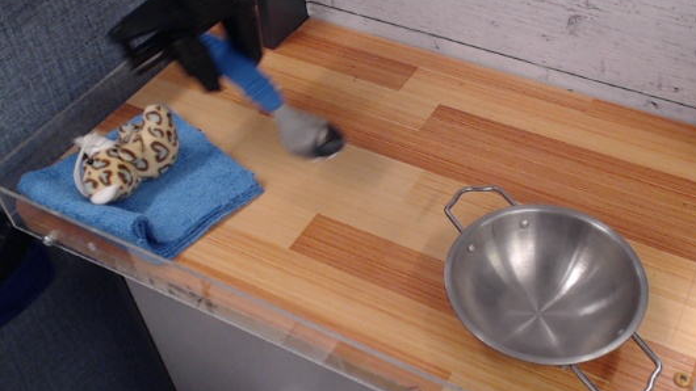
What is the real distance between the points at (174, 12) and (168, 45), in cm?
2.3
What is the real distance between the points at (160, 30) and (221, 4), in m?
0.044
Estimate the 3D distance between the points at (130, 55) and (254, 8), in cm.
7.4
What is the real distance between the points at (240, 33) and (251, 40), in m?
0.007
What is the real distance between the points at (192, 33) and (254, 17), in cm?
3.9
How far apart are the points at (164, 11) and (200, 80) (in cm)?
4.8
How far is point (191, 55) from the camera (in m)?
0.448
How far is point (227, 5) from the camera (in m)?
0.421
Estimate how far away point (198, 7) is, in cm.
40.9
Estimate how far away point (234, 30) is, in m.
0.479
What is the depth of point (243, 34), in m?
0.470
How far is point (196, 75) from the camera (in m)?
0.459
